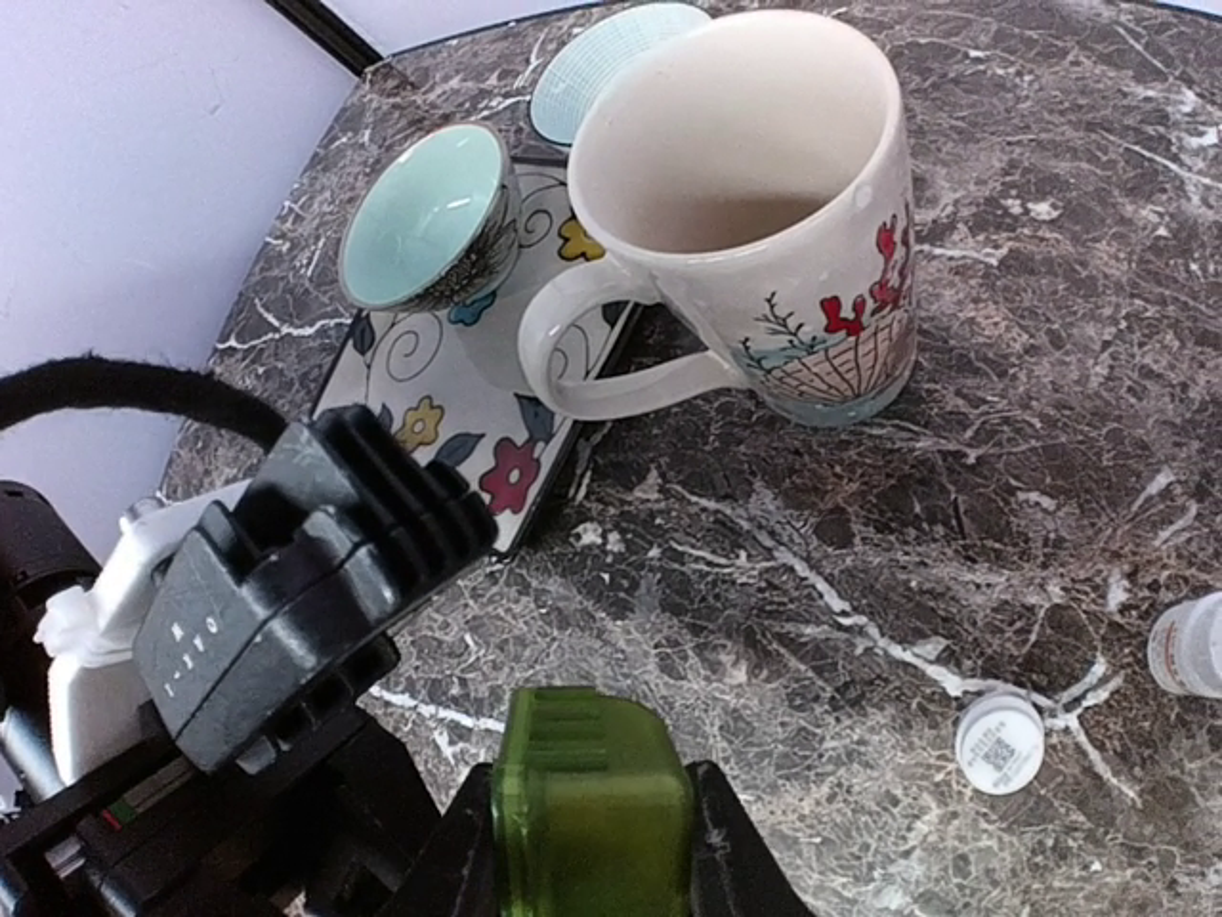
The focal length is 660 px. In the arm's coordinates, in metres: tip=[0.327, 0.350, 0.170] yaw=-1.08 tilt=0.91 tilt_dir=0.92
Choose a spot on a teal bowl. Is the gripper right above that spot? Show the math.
Teal bowl: at (430, 237)
Going straight down, the gripper lands at: (799, 724)
Error right in the image ≈ -0.175 m
Error up in the image ≈ 0.266 m
Image right, in the arm's axes = (cos(yaw), sin(yaw)) = (cos(-1.08), sin(-1.08)) = (0.471, -0.882)
Image up, in the arm's axes = (-sin(yaw), cos(yaw)) = (0.882, 0.471)
Move = error right × image right + error up × image up = -0.175 × (0.471, -0.882) + 0.266 × (0.882, 0.471) = (0.152, 0.280) m
Target = tip + move = (0.327, 0.350) + (0.152, 0.280) = (0.479, 0.630) m
Length of the move = √(0.152² + 0.280²) = 0.319 m
Lined up (within 0.02 m)? 0.319 ≥ 0.02, so no
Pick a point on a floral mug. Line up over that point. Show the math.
Floral mug: at (739, 176)
Going straight down, the gripper lands at: (799, 724)
Error right in the image ≈ 0.017 m, ignoring height (the point only appears left of the landing spot because of the viewpoint)
Error up in the image ≈ 0.181 m
Image right, in the arm's axes = (cos(yaw), sin(yaw)) = (cos(-1.08), sin(-1.08)) = (0.471, -0.882)
Image up, in the arm's axes = (-sin(yaw), cos(yaw)) = (0.882, 0.471)
Move = error right × image right + error up × image up = 0.017 × (0.471, -0.882) + 0.181 × (0.882, 0.471) = (0.168, 0.070) m
Target = tip + move = (0.327, 0.350) + (0.168, 0.070) = (0.495, 0.420) m
Length of the move = √(0.168² + 0.070²) = 0.182 m
Lined up already (within 0.02 m)? 0.182 ≥ 0.02, so no
